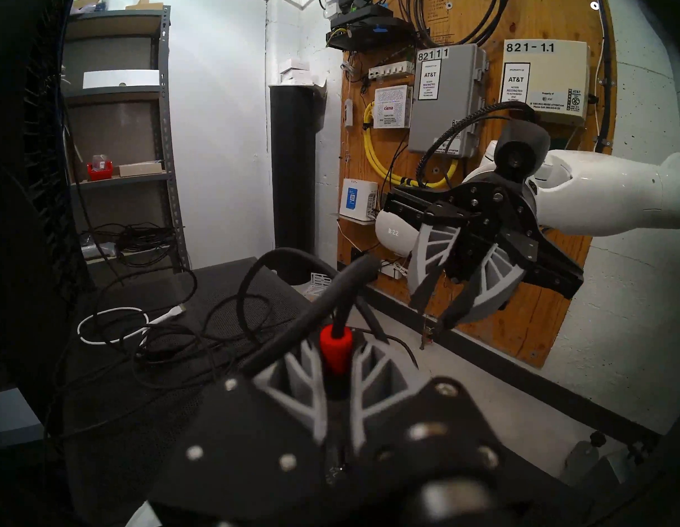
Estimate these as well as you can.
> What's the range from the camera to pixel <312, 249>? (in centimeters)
187 centimeters
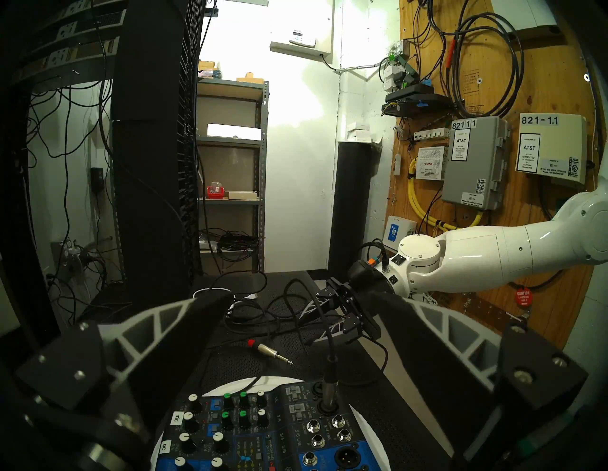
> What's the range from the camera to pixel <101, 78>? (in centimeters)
55 centimeters
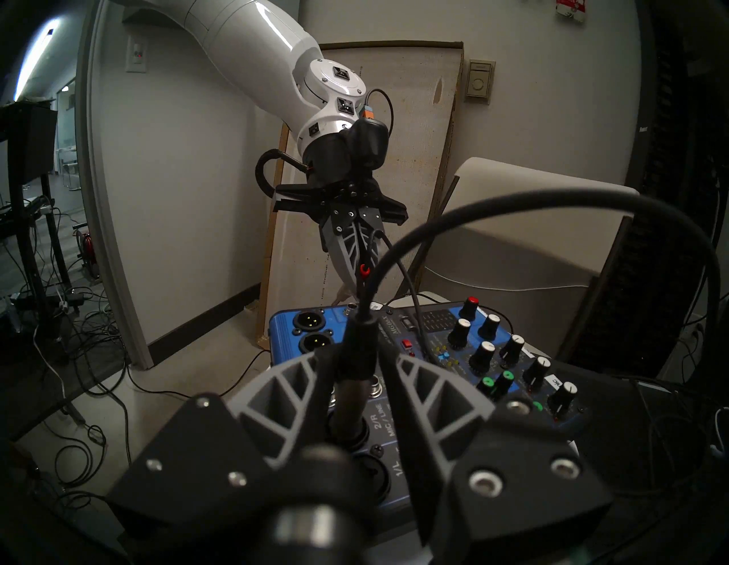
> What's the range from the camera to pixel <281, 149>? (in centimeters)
104 centimeters
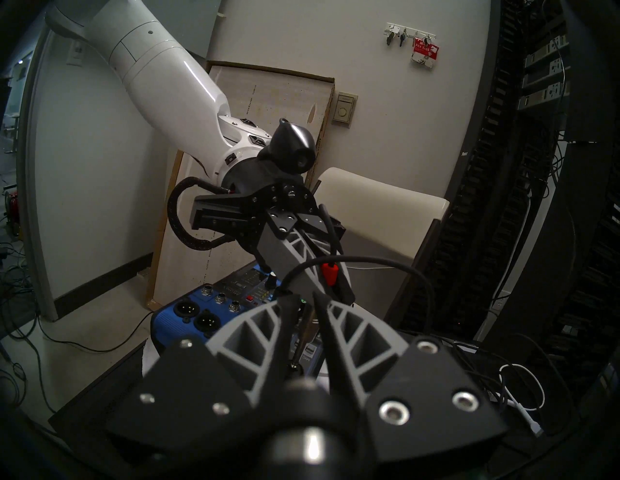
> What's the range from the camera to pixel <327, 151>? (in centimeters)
107 centimeters
